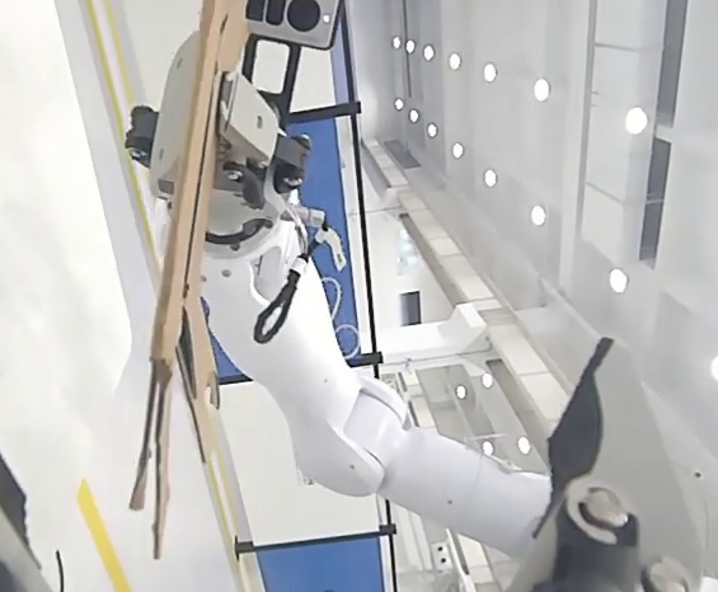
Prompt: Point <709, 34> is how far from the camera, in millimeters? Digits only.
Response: 4057

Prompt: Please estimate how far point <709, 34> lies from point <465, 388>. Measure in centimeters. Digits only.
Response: 366.5

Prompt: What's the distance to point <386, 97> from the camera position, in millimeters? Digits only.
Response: 7016

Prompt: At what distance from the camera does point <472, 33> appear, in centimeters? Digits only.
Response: 652.4

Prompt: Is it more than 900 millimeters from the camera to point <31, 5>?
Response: No

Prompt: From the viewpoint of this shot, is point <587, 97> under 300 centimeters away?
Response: No

